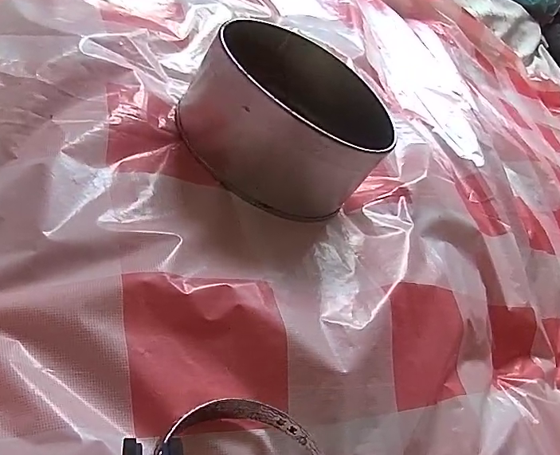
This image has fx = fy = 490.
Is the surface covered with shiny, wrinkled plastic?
Yes, it is.
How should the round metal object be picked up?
Grip it gently by its outer sides and watch for sharp edges around the rim.
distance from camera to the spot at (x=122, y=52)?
Depth: 9.1 in.
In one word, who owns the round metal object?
Can't tell from a photo.
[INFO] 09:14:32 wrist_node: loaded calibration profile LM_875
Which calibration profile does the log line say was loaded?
LM_875
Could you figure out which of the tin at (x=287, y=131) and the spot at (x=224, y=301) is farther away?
The tin at (x=287, y=131) is the farther one.
